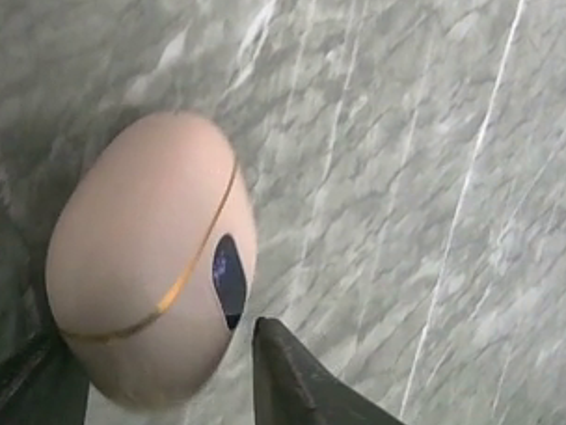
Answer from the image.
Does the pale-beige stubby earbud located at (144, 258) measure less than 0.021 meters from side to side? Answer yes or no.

no

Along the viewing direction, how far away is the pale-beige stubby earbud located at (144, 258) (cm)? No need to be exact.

12 centimeters

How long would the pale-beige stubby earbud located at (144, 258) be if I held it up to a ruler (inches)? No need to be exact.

2 inches

